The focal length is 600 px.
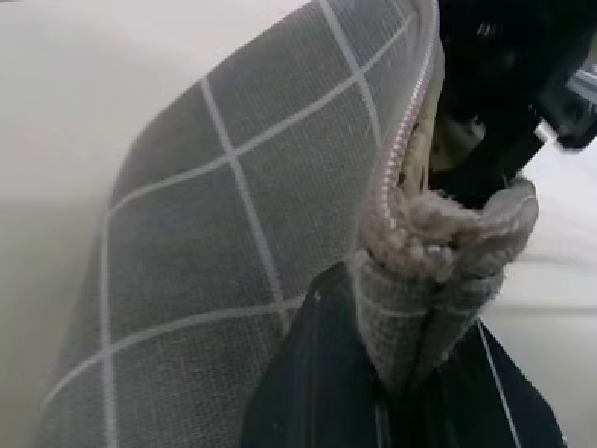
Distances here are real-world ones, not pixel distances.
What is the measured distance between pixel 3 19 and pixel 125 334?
255mm

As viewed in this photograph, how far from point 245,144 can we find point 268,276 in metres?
0.036

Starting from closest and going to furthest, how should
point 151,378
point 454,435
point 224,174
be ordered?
point 454,435 → point 151,378 → point 224,174

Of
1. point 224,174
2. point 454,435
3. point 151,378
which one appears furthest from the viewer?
point 224,174

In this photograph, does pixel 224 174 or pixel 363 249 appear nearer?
pixel 363 249

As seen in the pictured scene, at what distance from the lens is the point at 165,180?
0.454ft

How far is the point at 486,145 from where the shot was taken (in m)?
0.183

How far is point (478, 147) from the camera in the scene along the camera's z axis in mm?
184

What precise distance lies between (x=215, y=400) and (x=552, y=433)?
51 millimetres

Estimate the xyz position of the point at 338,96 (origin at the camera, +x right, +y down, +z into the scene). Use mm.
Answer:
(9, -27, 128)

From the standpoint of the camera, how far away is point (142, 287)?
0.117m

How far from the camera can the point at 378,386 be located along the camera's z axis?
0.208ft

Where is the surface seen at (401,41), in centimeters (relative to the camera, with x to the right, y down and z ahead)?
(2.1, -3.8, 12.4)

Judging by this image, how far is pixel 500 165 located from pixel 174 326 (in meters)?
0.124

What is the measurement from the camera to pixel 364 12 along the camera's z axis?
134 millimetres

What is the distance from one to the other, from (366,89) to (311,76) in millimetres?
15

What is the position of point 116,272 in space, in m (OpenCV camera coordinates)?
(-0.038, 0.010, 0.127)

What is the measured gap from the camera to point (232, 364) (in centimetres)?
9.6

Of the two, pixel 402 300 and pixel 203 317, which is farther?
pixel 203 317

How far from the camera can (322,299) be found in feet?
0.241

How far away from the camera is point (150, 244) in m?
0.125
